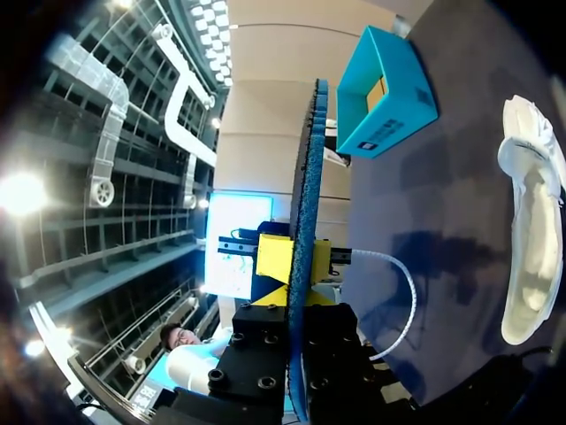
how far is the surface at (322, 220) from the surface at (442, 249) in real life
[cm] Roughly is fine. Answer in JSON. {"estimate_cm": 170}
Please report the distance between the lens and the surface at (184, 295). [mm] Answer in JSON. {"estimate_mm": 5346}
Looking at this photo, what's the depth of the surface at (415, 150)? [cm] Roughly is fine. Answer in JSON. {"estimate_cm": 38}
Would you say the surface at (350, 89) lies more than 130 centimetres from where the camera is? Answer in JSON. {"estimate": false}
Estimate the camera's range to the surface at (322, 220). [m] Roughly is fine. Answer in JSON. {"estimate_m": 1.98}
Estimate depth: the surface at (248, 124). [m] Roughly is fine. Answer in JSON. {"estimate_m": 1.86}
